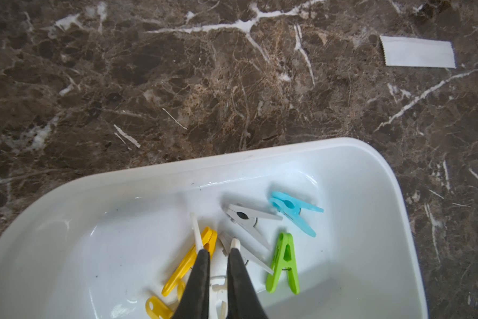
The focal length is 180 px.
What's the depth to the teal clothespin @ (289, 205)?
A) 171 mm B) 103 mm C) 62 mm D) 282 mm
A
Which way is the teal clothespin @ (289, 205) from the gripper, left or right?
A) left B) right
B
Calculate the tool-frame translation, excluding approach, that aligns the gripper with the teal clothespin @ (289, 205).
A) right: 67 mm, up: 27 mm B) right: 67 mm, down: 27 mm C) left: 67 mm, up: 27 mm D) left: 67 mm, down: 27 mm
B
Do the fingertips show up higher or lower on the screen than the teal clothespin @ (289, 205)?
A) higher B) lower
B
